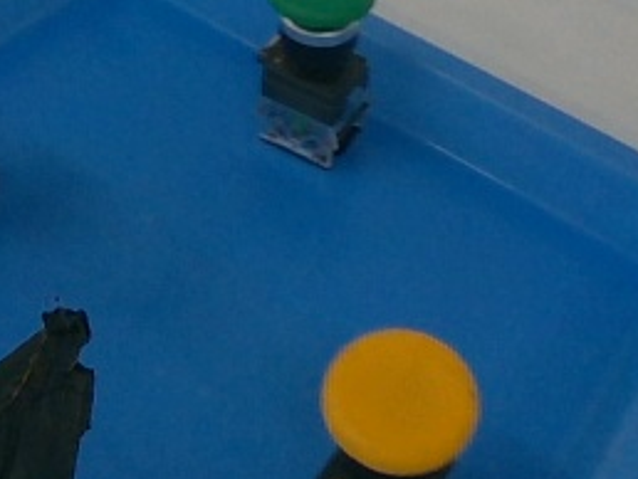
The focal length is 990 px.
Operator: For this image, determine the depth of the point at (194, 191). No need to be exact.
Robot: 38 cm
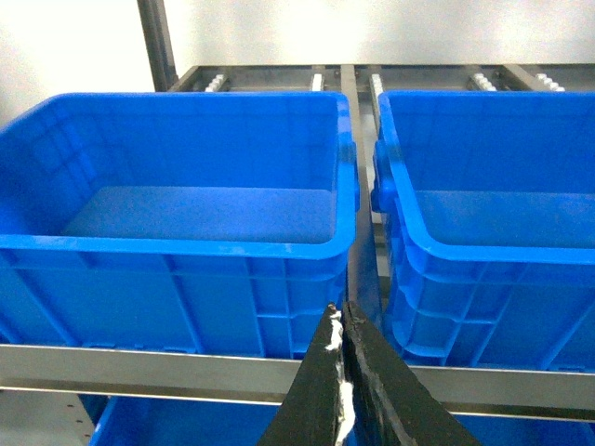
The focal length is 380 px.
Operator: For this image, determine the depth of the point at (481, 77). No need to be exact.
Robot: 103 cm
